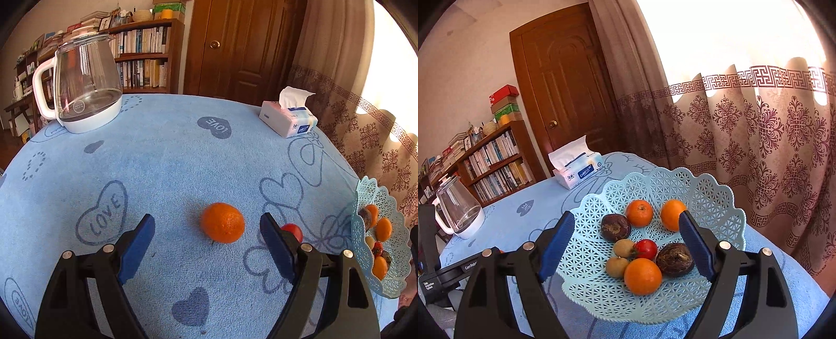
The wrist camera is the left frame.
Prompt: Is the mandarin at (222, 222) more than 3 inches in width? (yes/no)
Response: no

